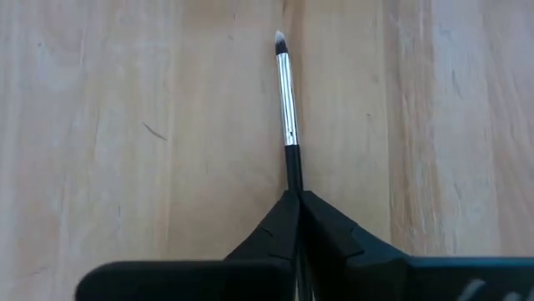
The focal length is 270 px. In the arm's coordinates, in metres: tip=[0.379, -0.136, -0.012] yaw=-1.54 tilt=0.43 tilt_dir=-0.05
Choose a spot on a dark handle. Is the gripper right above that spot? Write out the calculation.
Dark handle: pixel (292, 170)
Going straight down, the gripper lands at: (293, 201)
Error right in the image ≈ -0.002 m
Error up in the image ≈ 0.012 m
Image right, in the arm's axes = (cos(yaw), sin(yaw)) = (cos(-1.54), sin(-1.54)) = (0.031, -1.000)
Image up, in the arm's axes = (-sin(yaw), cos(yaw)) = (1.000, 0.031)
Move = error right × image right + error up × image up = -0.002 × (0.031, -1.000) + 0.012 × (1.000, 0.031) = (0.012, 0.002) m
Goal = tip + move = (0.379, -0.136) + (0.012, 0.002) = (0.391, -0.134) m
Length of the move = √(0.012² + 0.002²) = 0.012 m
Lined up (within 0.02 m)? 0.012 < 0.02, so yes
